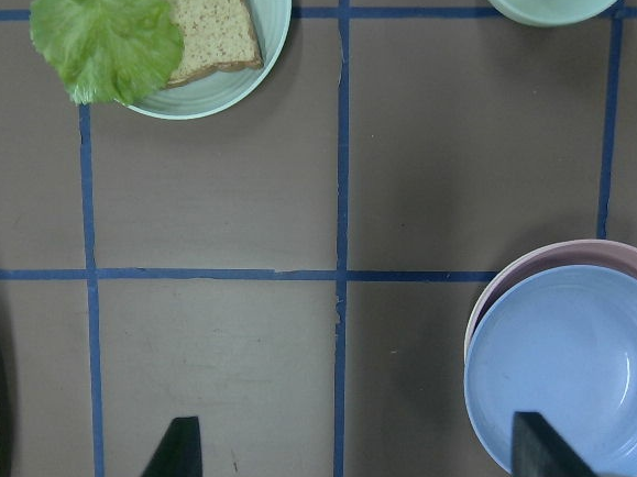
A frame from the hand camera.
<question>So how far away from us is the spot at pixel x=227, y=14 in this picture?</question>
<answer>44.4 centimeters.</answer>
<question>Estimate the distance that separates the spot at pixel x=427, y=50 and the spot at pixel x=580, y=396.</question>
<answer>35.9 centimeters.</answer>
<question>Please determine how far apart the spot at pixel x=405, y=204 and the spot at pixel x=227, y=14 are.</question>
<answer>23.2 centimeters.</answer>
